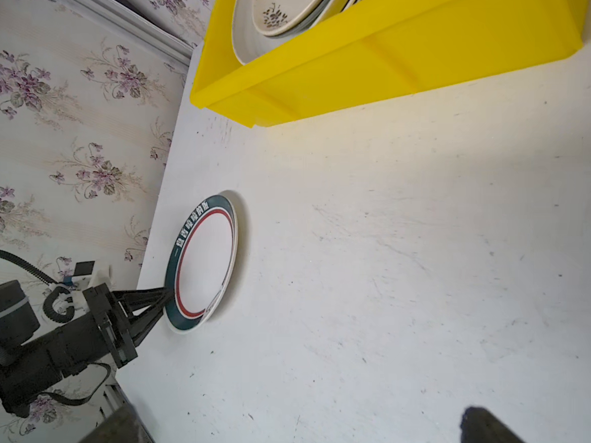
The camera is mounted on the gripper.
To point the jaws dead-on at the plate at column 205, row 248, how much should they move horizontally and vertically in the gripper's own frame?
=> 129 millimetres to the left, 159 millimetres down.
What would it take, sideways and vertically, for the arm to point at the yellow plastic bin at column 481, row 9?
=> 91 millimetres to the right, 103 millimetres up.
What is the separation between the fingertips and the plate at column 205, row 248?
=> 426 millimetres.
